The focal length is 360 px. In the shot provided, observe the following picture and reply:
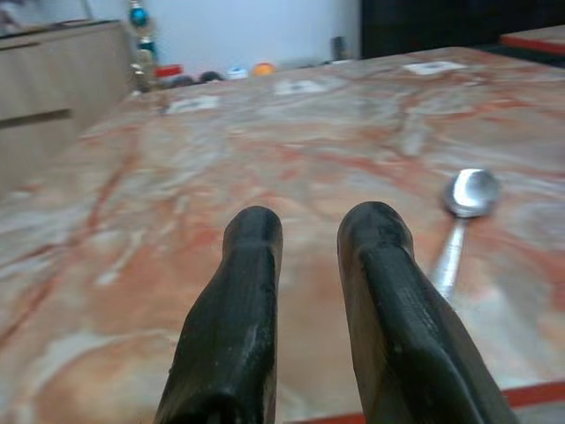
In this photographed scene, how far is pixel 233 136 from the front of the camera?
527 mm

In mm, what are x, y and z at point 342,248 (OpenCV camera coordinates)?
(16, 10, 97)

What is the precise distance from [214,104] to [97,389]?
60.3 centimetres

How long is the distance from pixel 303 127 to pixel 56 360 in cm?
40.8

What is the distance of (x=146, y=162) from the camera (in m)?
0.481

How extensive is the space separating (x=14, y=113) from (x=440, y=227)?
1025mm

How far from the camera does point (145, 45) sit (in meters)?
1.261

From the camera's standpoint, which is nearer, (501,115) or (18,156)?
(501,115)

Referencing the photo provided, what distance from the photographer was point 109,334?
23.1 centimetres

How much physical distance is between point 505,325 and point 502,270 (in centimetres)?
4.7

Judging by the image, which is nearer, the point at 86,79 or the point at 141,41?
the point at 86,79

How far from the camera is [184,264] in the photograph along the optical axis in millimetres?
282

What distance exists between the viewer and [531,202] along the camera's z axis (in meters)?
0.292

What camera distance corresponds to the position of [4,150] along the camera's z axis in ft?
3.015

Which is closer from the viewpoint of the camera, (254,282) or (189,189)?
(254,282)

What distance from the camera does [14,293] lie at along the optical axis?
279 mm

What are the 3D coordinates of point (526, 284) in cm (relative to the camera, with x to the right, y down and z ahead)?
(15.0, 4.5, 22.0)

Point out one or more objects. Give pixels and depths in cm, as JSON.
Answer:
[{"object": "spoon", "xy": [467, 193], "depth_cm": 28.9}]
